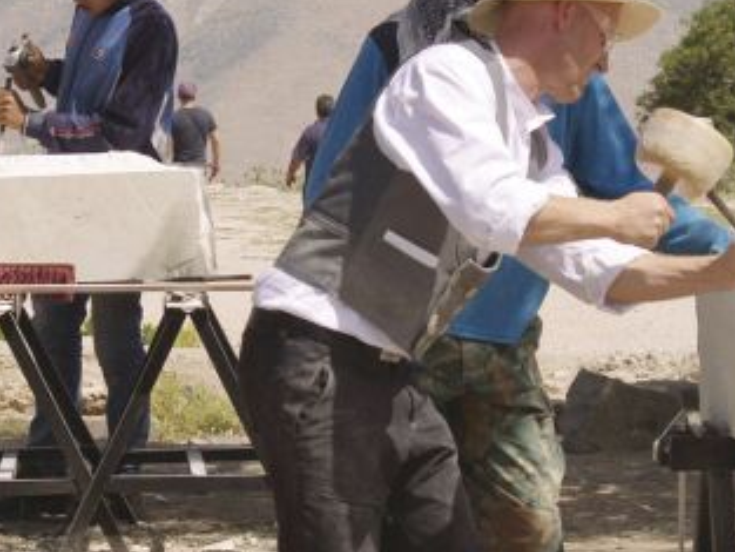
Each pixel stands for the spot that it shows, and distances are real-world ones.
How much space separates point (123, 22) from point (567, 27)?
14.3 feet

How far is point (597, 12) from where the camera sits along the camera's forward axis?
17.1ft

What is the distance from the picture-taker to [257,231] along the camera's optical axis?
75.3 ft

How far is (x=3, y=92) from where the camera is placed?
940 cm

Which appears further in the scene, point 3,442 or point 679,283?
point 3,442

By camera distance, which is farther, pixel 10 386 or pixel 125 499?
pixel 10 386

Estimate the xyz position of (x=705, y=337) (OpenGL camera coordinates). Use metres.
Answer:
(0.69, -0.13, -5.79)

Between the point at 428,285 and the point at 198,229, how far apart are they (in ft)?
11.9

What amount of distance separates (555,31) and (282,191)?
2306 centimetres

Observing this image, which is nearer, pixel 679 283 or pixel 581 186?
pixel 679 283

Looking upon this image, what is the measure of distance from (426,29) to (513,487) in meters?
0.97

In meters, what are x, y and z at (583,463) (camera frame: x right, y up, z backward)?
(0.87, -0.75, -11.30)

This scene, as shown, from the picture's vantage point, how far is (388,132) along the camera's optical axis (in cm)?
504

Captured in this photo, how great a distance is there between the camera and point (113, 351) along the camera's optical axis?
30.8ft

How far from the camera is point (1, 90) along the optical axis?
967 centimetres

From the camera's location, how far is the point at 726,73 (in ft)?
100

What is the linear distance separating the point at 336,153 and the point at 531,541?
0.97m

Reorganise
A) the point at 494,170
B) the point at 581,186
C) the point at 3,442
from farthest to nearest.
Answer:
the point at 3,442 → the point at 581,186 → the point at 494,170

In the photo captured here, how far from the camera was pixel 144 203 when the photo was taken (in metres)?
8.67

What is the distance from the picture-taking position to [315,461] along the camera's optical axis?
16.9ft

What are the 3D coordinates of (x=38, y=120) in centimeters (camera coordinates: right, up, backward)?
(-111, 52, -940)

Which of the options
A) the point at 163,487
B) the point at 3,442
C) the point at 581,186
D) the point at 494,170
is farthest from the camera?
the point at 3,442

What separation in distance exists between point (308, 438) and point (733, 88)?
25872 mm
